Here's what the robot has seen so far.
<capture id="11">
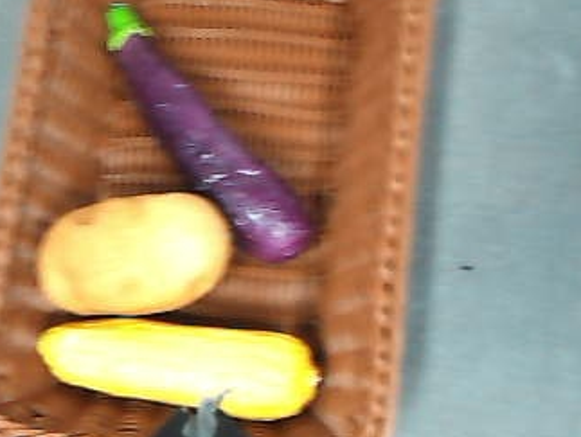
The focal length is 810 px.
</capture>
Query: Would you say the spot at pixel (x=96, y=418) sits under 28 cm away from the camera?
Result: no
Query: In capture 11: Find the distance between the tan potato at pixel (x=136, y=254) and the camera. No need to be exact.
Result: 36 cm
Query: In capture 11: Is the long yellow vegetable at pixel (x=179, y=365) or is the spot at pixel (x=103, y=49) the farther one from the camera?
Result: the spot at pixel (x=103, y=49)
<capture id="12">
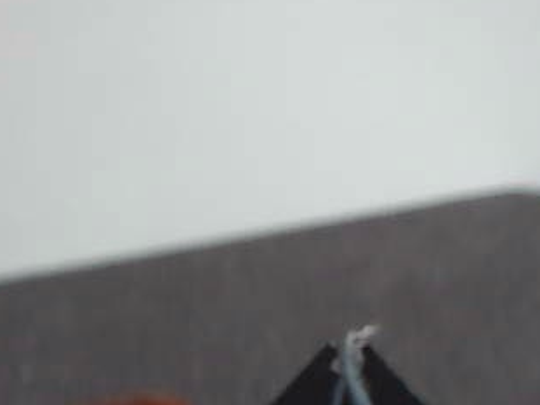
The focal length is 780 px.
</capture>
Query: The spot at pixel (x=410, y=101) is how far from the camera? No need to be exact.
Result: 77 cm
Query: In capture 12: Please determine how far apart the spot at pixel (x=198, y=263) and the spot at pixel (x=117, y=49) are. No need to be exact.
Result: 22 cm
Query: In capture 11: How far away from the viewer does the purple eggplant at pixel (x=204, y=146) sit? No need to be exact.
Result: 40 cm
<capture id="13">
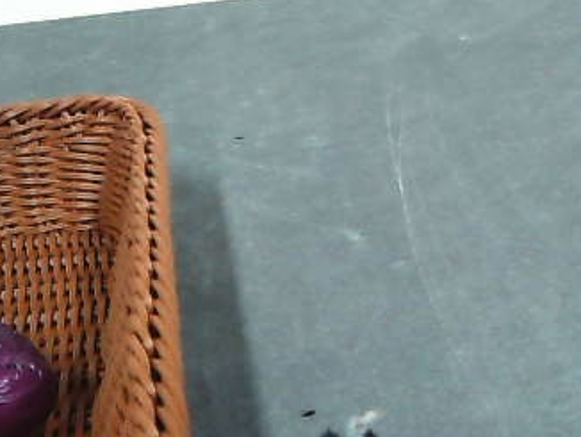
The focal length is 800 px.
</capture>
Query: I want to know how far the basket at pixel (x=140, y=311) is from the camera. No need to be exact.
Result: 25 cm
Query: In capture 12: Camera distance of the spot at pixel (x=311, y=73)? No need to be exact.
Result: 75 cm
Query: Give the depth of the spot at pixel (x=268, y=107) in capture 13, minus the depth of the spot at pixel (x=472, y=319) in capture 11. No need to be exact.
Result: 10 cm
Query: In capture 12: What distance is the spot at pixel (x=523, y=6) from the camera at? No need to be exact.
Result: 75 cm
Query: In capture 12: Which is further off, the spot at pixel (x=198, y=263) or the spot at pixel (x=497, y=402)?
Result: the spot at pixel (x=198, y=263)
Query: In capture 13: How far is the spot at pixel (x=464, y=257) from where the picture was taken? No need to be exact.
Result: 37 cm
